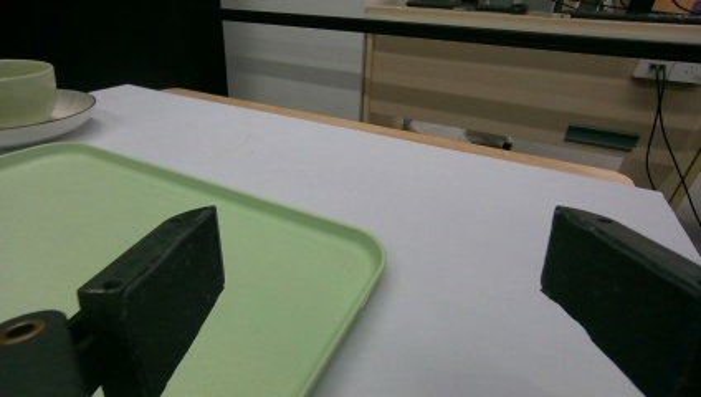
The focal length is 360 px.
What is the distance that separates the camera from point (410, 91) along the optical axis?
1.409m

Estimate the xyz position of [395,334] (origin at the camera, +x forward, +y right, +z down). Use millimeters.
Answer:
(196, 26, 74)

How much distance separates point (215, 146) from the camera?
1.367 feet

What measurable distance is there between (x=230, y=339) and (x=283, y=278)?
52 mm

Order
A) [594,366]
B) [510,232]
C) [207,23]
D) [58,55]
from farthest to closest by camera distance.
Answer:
[207,23] > [58,55] > [510,232] > [594,366]

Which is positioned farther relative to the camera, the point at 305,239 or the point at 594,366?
the point at 305,239

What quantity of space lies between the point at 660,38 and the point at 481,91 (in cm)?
49.1

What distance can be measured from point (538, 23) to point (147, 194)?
4.024 ft

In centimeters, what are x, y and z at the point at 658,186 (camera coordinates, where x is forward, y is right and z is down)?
(117.4, 102.2, -4.4)

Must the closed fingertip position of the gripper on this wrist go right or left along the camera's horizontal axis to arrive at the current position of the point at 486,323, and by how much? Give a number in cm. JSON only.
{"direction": "right", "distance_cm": 7.0}

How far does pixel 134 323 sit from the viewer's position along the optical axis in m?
0.061

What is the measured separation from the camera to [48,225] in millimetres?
263

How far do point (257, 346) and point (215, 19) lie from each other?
1662 mm

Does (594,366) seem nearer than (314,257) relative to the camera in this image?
Yes

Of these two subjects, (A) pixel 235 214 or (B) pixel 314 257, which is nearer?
(B) pixel 314 257

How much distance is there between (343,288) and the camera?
223mm

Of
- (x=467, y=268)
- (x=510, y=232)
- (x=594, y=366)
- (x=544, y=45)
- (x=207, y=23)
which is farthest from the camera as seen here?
(x=207, y=23)

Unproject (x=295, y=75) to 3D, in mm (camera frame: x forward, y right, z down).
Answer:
(1569, -236, -544)

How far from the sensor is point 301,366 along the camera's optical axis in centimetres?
17.5

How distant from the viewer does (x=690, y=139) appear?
1.080 meters

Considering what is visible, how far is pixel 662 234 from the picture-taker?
0.966 ft

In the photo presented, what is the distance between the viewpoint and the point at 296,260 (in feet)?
0.799

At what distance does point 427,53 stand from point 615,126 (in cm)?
67.0

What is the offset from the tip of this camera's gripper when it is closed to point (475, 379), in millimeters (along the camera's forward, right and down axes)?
(61, 52, 79)

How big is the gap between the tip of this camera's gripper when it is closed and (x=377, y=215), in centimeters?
19.0

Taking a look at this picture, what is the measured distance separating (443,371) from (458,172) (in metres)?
0.245

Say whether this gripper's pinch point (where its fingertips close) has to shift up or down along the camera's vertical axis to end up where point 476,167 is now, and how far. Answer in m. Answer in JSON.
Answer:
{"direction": "up", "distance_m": 0.043}
